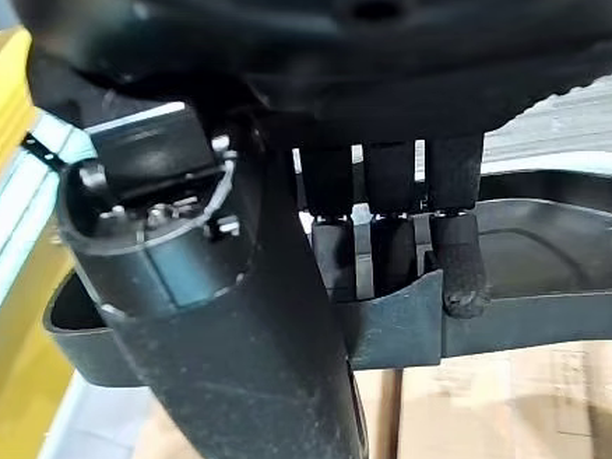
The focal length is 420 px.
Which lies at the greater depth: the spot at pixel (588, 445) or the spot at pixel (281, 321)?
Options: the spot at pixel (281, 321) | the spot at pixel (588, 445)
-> the spot at pixel (588, 445)
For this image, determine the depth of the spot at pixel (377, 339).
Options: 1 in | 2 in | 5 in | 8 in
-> 5 in
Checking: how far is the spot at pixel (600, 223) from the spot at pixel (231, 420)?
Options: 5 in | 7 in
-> 7 in
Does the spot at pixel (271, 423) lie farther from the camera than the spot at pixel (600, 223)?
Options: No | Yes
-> No
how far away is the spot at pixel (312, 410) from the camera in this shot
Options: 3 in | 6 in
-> 3 in
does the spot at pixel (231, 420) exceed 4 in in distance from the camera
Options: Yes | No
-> No
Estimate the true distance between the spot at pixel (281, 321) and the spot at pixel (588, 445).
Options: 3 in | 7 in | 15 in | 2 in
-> 15 in
